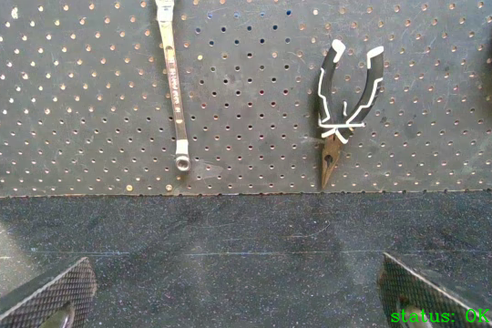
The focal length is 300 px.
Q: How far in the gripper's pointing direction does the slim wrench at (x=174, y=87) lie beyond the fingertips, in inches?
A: Roughly 9.4 in.
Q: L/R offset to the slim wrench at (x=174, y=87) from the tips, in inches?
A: 2.8 in left, approximately.
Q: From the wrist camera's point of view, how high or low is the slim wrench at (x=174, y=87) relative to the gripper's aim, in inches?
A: A correction of 0.4 in up.
